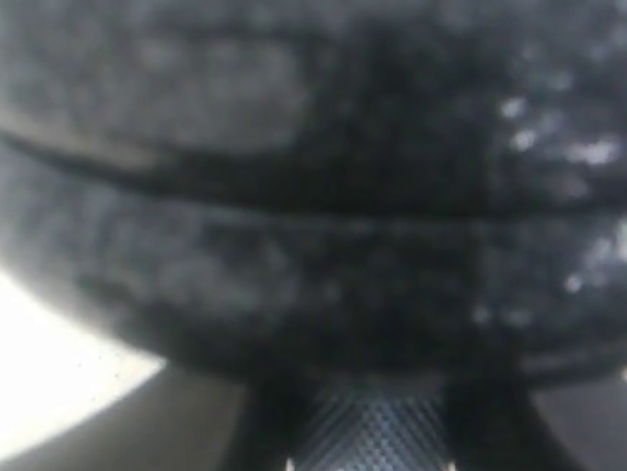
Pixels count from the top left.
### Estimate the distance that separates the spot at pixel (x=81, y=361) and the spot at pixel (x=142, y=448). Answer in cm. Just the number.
18.8

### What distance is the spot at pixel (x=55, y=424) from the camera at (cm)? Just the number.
24.9

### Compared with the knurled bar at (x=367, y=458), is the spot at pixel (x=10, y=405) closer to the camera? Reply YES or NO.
NO

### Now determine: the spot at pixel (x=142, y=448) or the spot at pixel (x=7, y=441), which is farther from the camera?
spot at pixel (x=7, y=441)

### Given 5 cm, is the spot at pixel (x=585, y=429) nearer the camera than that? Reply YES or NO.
NO

